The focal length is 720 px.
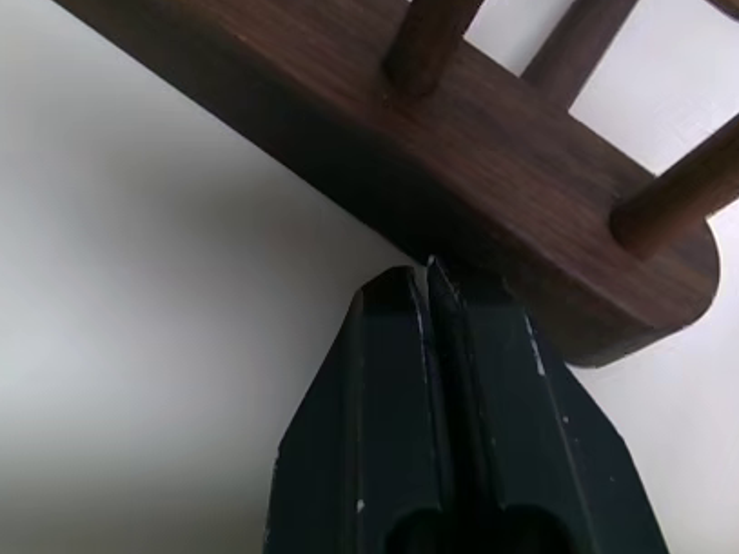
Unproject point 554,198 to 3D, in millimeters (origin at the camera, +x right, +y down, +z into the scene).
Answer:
(25, -10, 95)

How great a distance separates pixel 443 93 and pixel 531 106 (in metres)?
0.013

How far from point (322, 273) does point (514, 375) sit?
0.138 ft

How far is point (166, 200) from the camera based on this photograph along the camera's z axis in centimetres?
10.2

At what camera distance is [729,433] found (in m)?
0.115

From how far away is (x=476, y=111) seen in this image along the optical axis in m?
0.098

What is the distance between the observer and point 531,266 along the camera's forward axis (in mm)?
94

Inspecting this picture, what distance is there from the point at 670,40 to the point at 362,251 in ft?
0.323

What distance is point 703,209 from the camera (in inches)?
3.34

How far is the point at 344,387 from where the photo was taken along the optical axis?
6.9cm

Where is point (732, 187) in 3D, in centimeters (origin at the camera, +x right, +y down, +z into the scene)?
(4.0, -1.0, 8.0)

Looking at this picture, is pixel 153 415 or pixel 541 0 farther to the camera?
pixel 541 0

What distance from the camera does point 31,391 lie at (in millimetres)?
90

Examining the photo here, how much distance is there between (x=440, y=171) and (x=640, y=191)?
26mm

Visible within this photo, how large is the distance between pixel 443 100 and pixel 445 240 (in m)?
0.019

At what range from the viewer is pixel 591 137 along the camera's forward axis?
3.98 inches

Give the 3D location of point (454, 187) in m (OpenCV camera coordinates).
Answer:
(0.011, -0.012, 0.093)

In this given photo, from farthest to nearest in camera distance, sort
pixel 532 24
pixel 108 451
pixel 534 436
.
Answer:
pixel 532 24 > pixel 108 451 > pixel 534 436

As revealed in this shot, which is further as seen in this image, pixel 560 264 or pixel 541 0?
pixel 541 0

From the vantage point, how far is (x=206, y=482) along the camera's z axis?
92 millimetres

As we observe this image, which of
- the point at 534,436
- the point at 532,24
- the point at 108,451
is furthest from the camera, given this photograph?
the point at 532,24

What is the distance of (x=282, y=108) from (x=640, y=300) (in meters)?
0.054

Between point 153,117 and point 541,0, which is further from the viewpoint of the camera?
point 541,0
